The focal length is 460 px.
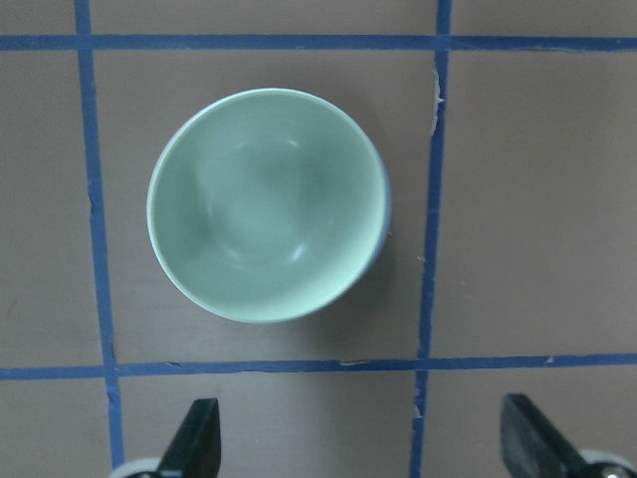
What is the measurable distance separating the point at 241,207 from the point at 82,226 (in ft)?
0.39

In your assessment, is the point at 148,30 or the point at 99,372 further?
the point at 99,372

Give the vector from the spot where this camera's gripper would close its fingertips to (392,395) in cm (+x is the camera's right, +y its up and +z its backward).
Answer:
(4.4, -6.5, -20.6)

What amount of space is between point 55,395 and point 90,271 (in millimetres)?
105

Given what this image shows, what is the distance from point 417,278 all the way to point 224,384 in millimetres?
170

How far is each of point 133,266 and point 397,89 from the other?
0.23 m

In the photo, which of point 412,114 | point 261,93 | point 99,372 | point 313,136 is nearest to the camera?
point 261,93

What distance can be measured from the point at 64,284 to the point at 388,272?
240mm

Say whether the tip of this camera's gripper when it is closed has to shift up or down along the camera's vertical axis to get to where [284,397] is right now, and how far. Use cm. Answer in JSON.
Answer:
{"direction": "down", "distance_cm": 6.6}

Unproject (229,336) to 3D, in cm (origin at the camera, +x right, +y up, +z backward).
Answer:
(-7.0, -7.3, -35.2)

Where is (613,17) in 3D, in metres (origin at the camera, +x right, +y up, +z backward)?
(0.203, 0.155, -0.318)

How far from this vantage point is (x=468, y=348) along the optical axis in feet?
1.18

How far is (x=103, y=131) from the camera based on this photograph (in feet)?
1.05

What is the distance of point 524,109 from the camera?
0.33 metres

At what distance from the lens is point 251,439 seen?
14.52 inches

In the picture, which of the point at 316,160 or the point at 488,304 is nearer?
the point at 316,160

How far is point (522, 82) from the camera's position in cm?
32.3

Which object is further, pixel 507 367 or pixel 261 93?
pixel 507 367

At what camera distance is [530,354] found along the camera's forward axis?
1.192 ft

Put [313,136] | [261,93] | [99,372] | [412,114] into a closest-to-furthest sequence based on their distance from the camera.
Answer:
[261,93] < [313,136] < [412,114] < [99,372]

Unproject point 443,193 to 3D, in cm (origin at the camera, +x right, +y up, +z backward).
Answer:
(8.9, 3.4, -33.6)

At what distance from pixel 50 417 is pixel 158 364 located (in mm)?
97

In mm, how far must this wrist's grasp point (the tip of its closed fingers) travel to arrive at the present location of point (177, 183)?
181

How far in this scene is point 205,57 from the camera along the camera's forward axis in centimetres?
31.3

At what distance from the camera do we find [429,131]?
0.33 meters

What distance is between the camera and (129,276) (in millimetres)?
340

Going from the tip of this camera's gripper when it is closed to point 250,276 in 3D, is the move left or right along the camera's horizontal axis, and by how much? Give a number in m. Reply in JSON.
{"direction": "left", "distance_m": 0.060}
